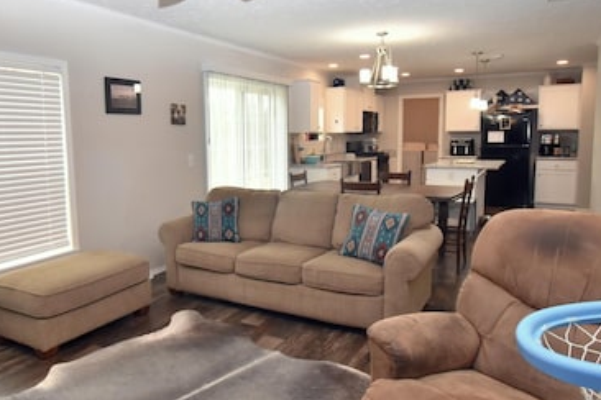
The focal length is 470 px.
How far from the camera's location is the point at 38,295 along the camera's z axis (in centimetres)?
284

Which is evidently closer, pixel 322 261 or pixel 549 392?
pixel 549 392

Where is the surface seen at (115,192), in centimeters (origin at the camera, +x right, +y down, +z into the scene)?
(-175, -7, 424)

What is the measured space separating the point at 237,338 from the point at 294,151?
4598 mm

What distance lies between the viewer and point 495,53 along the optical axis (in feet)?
22.1

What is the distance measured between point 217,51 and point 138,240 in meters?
2.45

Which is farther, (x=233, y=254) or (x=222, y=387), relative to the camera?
(x=233, y=254)

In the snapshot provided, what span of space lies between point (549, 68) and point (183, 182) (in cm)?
688

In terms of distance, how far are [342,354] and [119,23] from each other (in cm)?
341

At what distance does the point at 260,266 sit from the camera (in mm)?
3690

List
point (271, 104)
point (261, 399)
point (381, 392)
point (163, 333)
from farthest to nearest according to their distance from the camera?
point (271, 104) > point (163, 333) > point (261, 399) > point (381, 392)

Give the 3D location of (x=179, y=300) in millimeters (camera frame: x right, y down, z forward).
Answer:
(-1068, 879, 4026)

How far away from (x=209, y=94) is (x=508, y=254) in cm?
405

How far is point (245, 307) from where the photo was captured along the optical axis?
12.9ft

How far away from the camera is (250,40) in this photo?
5.41 m

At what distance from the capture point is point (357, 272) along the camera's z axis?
335 cm

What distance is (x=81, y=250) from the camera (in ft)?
12.8

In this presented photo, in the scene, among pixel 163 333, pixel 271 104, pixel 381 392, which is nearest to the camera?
pixel 381 392

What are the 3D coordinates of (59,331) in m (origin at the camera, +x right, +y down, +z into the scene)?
(-1.57, 0.86, 2.93)

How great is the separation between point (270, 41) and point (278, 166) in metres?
2.11

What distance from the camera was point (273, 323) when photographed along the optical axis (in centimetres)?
360

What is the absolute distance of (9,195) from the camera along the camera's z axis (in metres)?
3.32
